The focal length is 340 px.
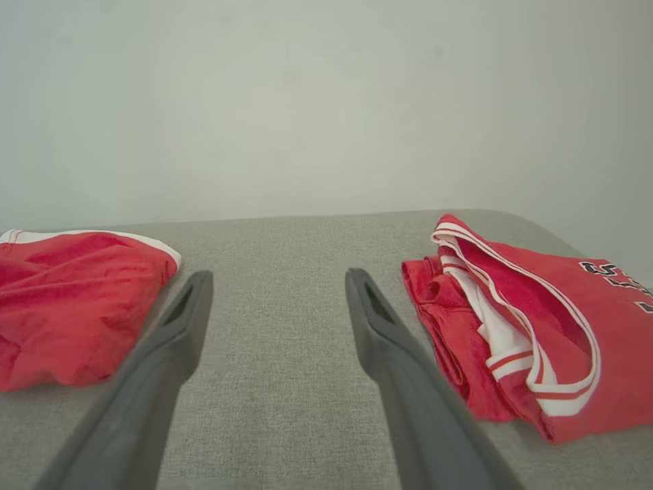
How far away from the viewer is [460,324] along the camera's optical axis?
25.0 cm

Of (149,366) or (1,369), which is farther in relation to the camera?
(1,369)

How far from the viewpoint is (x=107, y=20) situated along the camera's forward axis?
1.562 feet

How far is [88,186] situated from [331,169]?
1.476 ft

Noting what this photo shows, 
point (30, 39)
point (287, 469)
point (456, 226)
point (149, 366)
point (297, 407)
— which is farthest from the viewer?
point (30, 39)

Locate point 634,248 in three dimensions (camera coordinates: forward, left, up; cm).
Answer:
(75.8, -65.6, -0.7)

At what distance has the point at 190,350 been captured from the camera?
80 mm

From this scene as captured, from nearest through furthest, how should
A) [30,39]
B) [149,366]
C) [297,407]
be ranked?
[149,366]
[297,407]
[30,39]

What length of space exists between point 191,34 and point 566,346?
59.2cm

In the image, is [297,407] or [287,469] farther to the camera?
[297,407]

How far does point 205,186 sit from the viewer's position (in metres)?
0.604

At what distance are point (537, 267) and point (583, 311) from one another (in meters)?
0.050

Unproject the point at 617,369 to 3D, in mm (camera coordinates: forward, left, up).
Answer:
(212, -179, -77)

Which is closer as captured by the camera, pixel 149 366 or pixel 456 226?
pixel 149 366

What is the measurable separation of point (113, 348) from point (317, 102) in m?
0.488

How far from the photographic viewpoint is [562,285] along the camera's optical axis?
0.880 ft

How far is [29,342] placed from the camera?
0.607ft

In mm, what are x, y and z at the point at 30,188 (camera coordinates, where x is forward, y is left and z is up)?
(564, 550, 109)

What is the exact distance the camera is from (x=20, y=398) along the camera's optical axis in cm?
19.2

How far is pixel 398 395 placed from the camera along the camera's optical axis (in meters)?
0.070

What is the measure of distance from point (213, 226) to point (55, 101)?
372 millimetres

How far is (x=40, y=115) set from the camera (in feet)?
1.696

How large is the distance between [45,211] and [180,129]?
1.053 feet
